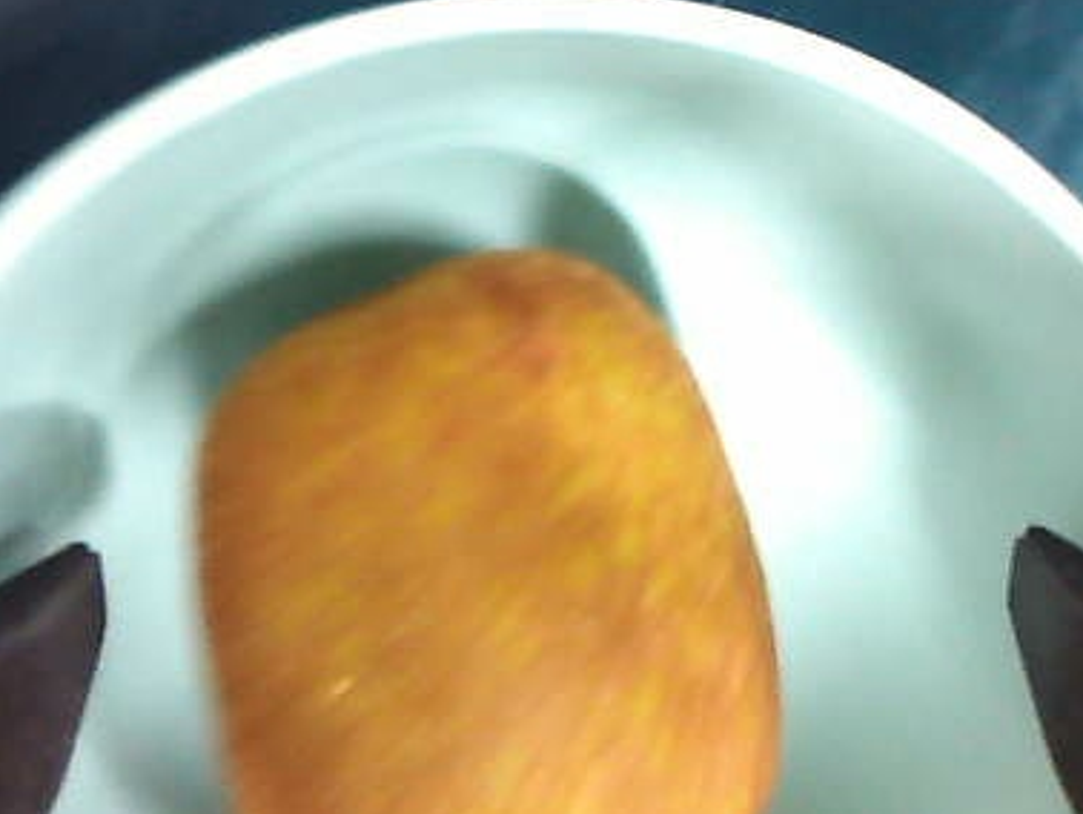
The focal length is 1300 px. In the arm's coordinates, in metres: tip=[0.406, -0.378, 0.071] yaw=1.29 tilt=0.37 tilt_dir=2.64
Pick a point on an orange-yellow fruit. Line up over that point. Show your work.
Orange-yellow fruit: at (488, 614)
Where the gripper would land: (574, 572)
Gap right in the picture ≈ -0.008 m
Gap up in the picture ≈ -0.001 m
Picture right, in the arm's axes = (cos(yaw), sin(yaw)) = (cos(1.29), sin(1.29)) = (0.277, 0.961)
Picture up, in the arm's axes = (-sin(yaw), cos(yaw)) = (-0.961, 0.277)
Move = gap right · picture right + gap up · picture up = -0.008 · (0.277, 0.961) + (-0.001) · (-0.961, 0.277) = (-0.001, -0.008) m
Goal = tip + move = (0.406, -0.378) + (-0.001, -0.008) = (0.405, -0.386) m
Distance to move = √((-0.001)² + (-0.008)²) = 0.008 m
Lined up already (within 0.02 m)? 0.008 < 0.02, so yes
